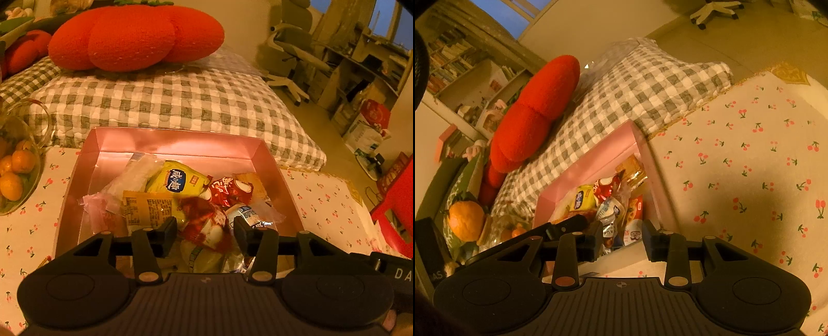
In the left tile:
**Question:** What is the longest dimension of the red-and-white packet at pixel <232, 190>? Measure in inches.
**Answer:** 2.1in.

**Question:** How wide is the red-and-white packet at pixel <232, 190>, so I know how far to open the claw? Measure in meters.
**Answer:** 0.033m.

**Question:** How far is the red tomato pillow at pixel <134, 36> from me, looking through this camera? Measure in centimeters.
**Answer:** 20.2cm.

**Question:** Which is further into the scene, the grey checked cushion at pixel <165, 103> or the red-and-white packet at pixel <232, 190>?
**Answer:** The grey checked cushion.

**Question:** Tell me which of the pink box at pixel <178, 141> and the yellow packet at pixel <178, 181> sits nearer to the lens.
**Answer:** The yellow packet.

